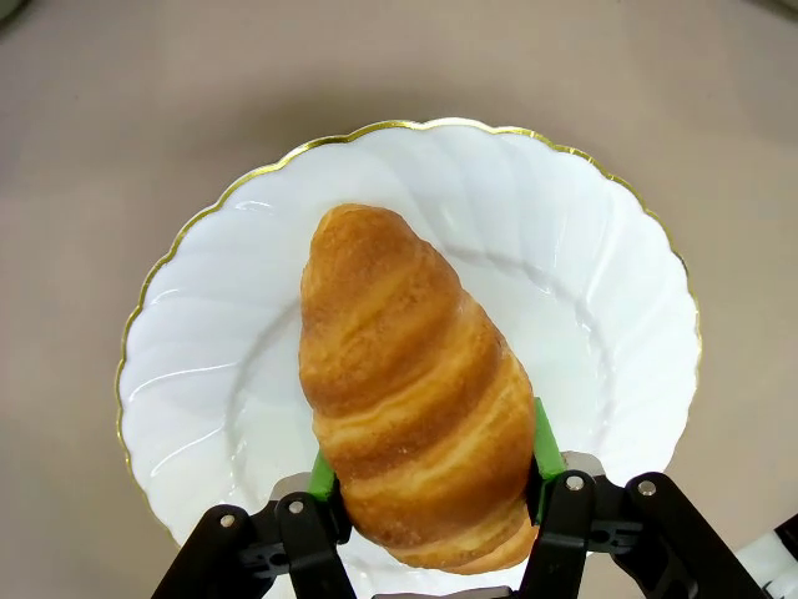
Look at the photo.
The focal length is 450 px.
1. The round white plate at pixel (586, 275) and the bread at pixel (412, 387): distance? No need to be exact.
7 cm
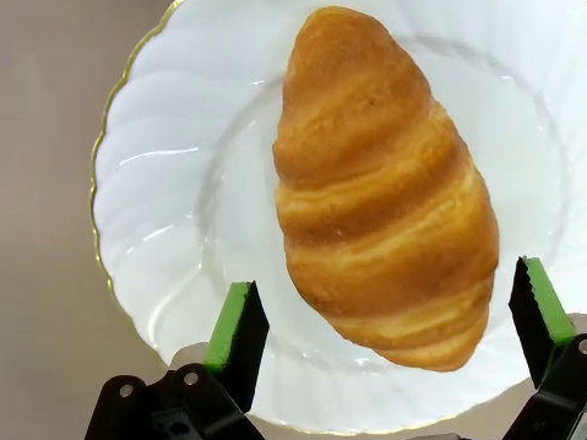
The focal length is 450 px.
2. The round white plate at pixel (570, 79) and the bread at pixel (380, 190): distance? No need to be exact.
9 cm
